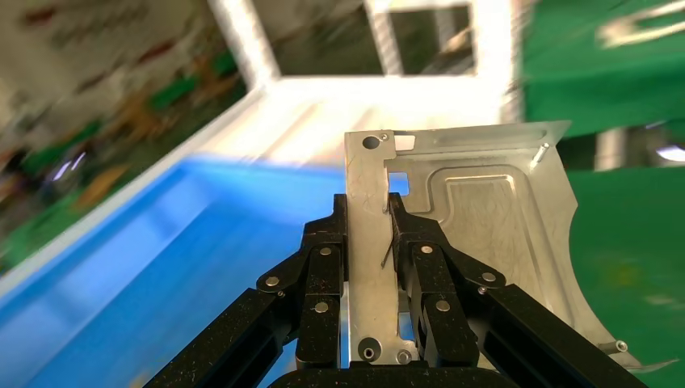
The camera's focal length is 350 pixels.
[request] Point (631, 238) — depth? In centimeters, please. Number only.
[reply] 57.8
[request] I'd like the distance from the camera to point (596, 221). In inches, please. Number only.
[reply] 24.7
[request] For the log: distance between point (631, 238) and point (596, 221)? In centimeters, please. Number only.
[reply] 5.9
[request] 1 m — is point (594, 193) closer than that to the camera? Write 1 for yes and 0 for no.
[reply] 1
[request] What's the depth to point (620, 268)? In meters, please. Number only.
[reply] 0.541
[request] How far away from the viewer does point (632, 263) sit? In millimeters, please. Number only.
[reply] 543
